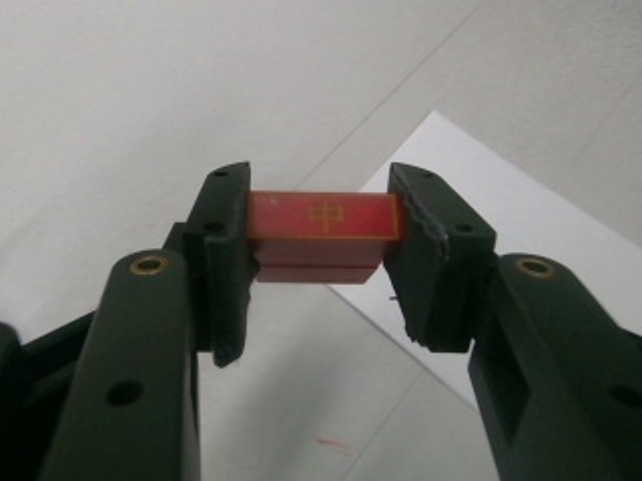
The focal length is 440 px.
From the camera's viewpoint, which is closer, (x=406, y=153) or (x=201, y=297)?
(x=201, y=297)

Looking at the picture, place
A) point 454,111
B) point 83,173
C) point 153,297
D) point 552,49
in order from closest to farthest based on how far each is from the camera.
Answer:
point 153,297 < point 83,173 < point 454,111 < point 552,49

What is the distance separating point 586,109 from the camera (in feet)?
0.766

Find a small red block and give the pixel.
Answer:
(324,217)

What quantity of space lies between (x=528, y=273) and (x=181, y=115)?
18.8 centimetres

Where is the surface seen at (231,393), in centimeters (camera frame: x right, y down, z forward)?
(-3.5, 6.0, 16.7)

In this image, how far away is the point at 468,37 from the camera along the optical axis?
24.8cm

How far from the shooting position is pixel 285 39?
24.0cm

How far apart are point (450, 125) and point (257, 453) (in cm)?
17.5

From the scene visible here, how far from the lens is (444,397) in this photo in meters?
0.172

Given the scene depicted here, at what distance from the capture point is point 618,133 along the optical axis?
229 mm

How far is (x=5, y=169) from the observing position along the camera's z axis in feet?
0.648

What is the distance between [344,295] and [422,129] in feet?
0.315

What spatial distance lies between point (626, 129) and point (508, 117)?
0.059m

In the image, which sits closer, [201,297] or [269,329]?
[201,297]

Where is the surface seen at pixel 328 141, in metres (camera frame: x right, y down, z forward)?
(0.003, -0.049, 0.215)

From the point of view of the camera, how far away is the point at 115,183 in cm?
19.9

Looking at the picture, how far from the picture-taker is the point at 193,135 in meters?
0.212
